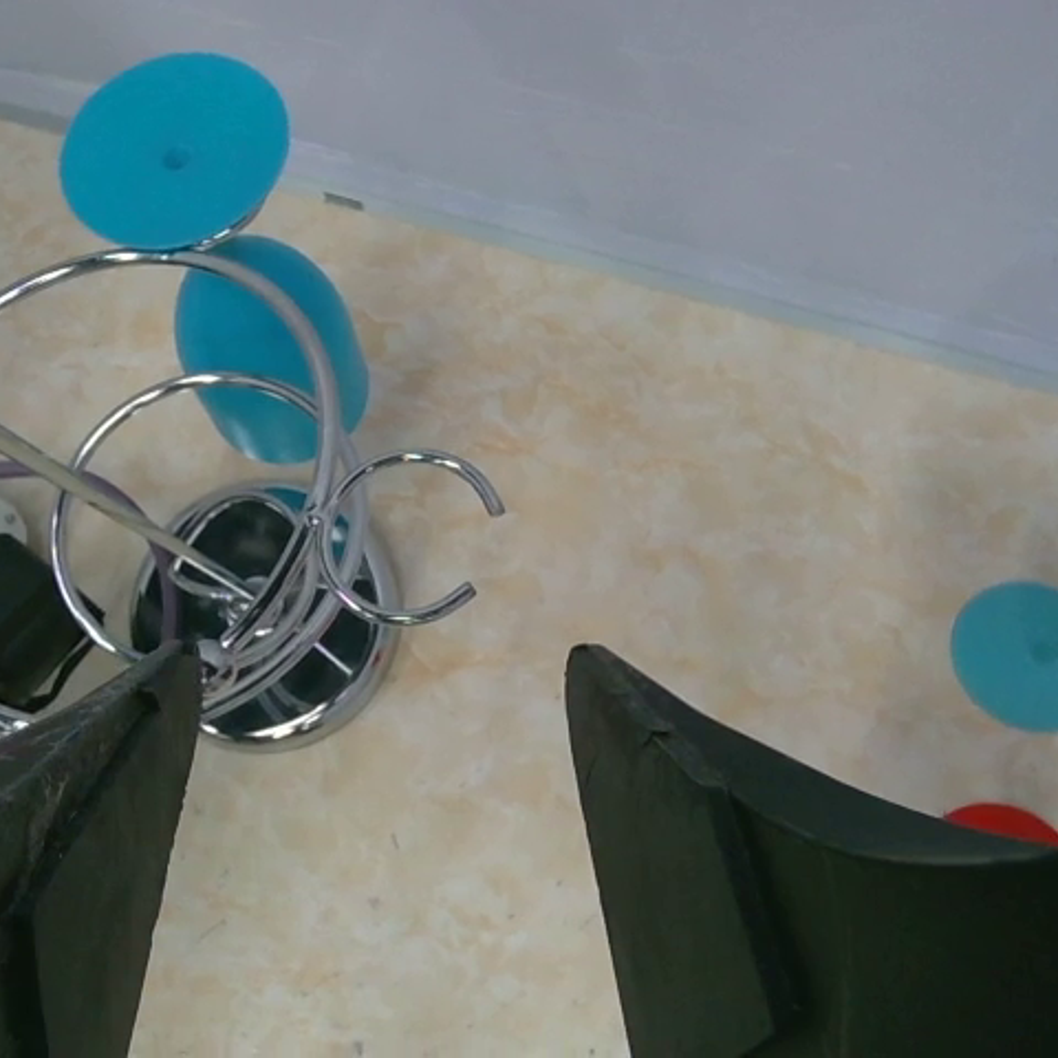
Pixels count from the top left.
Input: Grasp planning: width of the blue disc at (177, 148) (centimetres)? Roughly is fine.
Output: About 7 centimetres.
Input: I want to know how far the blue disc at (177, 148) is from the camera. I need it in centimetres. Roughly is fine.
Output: Depth: 27 centimetres.
